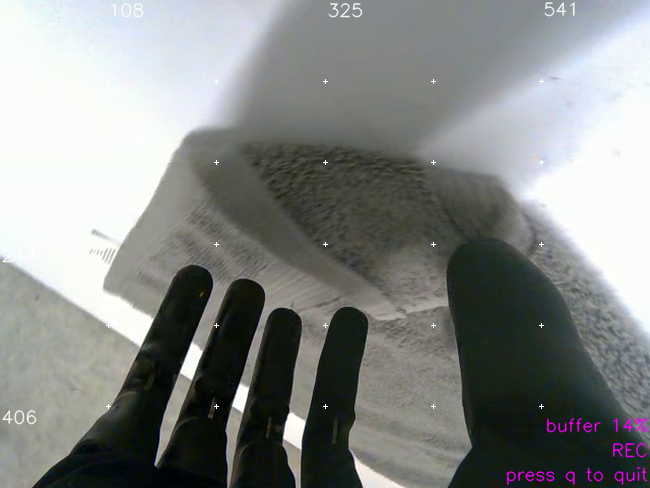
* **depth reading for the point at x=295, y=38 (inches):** 5.0
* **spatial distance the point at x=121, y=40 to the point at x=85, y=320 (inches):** 19.5
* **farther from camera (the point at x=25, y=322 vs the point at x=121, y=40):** point at x=25, y=322
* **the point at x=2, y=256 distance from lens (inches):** 19.8
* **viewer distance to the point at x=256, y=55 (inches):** 5.3
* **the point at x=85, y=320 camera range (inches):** 21.2
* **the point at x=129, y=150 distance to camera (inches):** 7.8
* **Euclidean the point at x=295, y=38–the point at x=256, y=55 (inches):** 0.7
